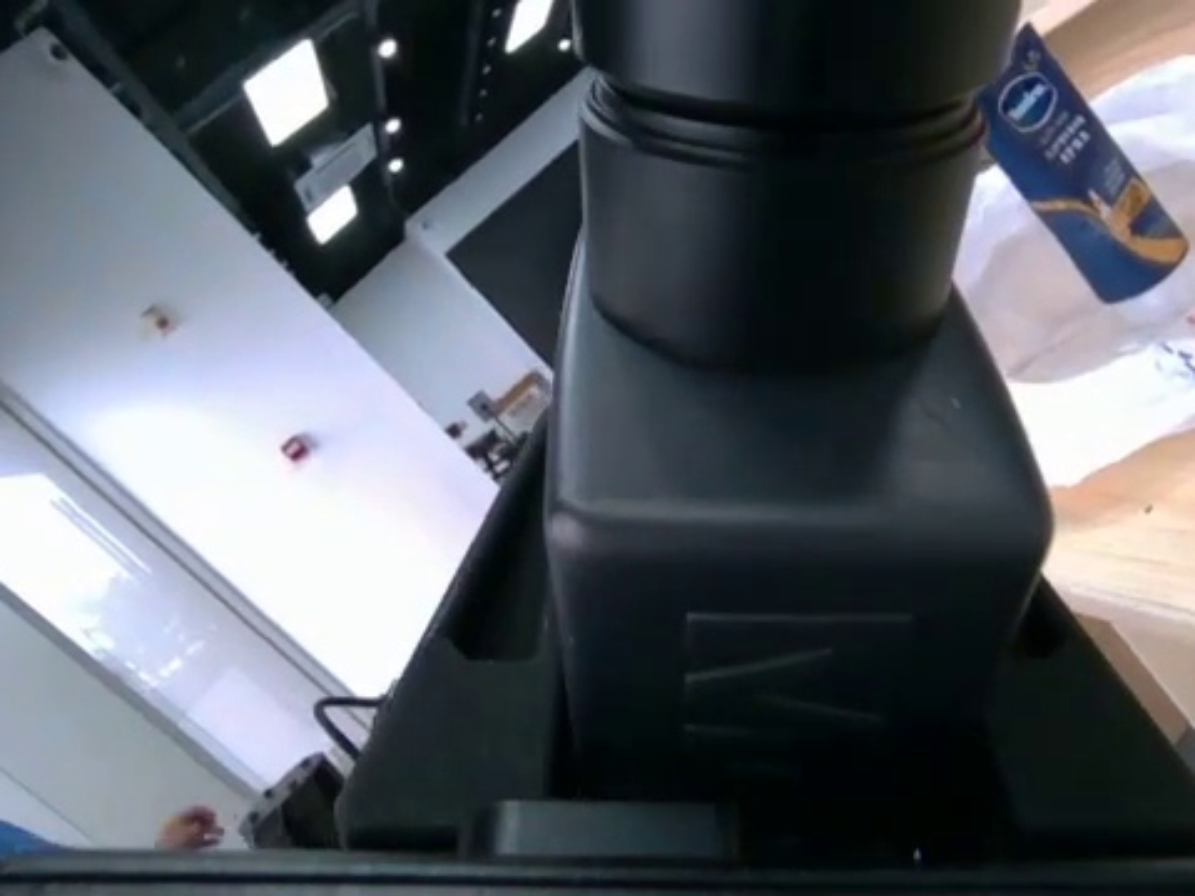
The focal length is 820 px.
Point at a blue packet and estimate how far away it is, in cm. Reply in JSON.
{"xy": [1061, 160], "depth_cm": 46.9}
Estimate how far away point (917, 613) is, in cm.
6.2
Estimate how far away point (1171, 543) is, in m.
0.37
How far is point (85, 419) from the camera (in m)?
3.57
